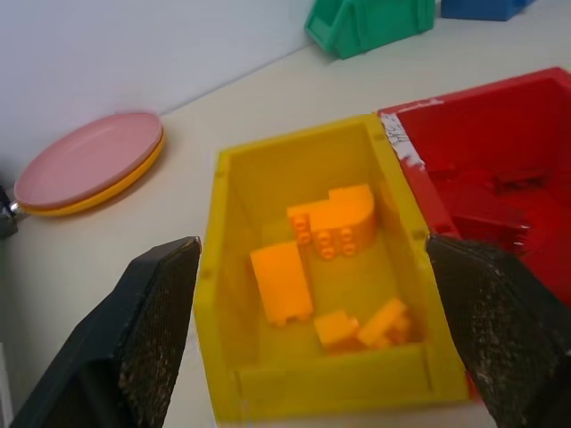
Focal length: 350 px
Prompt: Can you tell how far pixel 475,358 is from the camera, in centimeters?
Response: 7.7 centimeters

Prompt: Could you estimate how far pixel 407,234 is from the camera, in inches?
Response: 6.6 inches

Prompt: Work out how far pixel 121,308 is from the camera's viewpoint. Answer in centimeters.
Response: 6.3 centimeters

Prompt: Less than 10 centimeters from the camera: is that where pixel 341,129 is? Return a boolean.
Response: false

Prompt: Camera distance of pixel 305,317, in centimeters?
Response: 22.3 centimeters

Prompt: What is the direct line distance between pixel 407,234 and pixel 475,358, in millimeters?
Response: 95 millimeters

